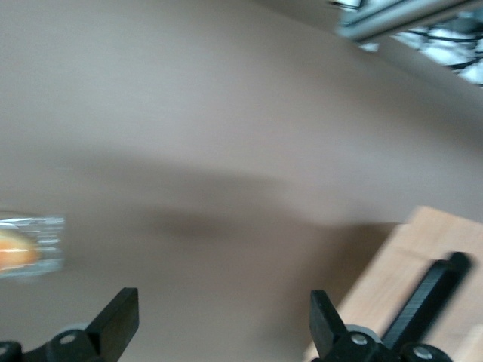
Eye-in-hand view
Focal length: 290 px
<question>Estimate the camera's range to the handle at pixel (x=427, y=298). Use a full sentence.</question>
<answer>Relative to the camera, the handle at pixel (x=427, y=298) sits at a depth of 33.8 cm.</answer>
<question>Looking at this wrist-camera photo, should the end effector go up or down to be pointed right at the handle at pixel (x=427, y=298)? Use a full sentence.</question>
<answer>For the jaws to point directly at the handle at pixel (x=427, y=298), the camera frame direction is down.</answer>
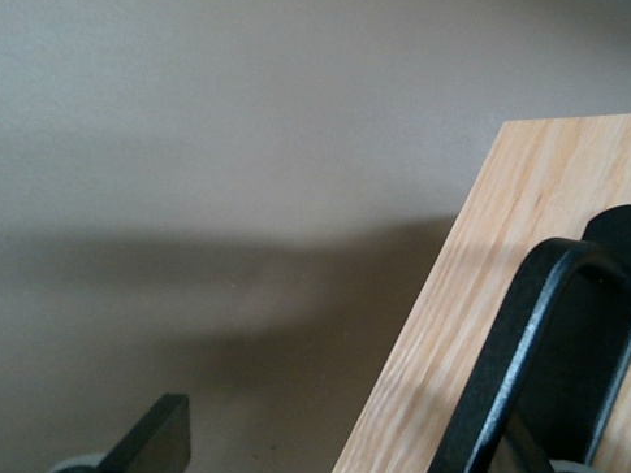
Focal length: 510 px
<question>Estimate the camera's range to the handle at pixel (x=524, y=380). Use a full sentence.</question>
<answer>Relative to the camera, the handle at pixel (x=524, y=380) sits at a depth of 12.8 cm.</answer>
